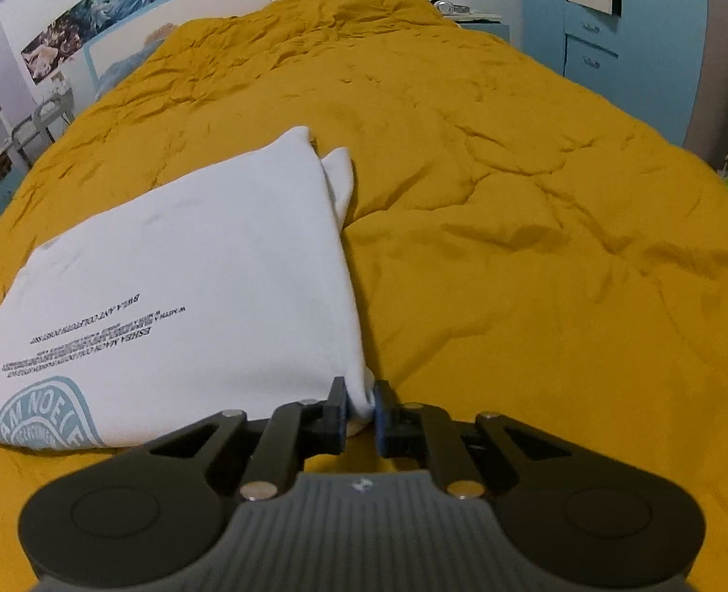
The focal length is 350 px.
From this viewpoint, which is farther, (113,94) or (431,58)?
(113,94)

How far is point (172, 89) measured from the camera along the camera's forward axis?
88.1 centimetres

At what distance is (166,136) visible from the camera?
52.8 cm

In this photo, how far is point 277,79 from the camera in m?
0.580

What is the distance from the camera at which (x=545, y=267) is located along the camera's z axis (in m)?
0.179

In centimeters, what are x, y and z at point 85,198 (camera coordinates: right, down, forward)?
(-48.6, -17.5, 45.5)

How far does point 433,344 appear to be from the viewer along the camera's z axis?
0.161 m

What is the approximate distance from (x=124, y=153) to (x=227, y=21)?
0.833 m

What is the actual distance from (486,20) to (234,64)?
112.9 centimetres

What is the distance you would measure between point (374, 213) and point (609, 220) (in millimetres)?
165

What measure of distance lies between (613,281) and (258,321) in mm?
197

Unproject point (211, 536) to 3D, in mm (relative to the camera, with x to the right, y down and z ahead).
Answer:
(-25, 40, 44)

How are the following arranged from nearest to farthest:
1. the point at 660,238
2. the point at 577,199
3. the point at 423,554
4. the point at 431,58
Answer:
the point at 423,554 → the point at 660,238 → the point at 577,199 → the point at 431,58

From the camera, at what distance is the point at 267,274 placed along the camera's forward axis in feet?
0.607

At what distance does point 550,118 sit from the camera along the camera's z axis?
31.4 centimetres

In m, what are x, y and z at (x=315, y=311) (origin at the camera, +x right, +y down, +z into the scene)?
(-0.023, 0.007, 0.162)

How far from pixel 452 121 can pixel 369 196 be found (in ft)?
0.481

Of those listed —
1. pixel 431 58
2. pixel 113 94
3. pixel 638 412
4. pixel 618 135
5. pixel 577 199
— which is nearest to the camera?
pixel 638 412

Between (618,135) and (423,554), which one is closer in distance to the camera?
(423,554)

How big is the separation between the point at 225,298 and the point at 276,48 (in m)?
0.889

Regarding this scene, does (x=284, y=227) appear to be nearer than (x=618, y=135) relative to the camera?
Yes

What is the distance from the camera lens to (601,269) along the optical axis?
17.0 cm

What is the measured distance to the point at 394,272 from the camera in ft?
0.652
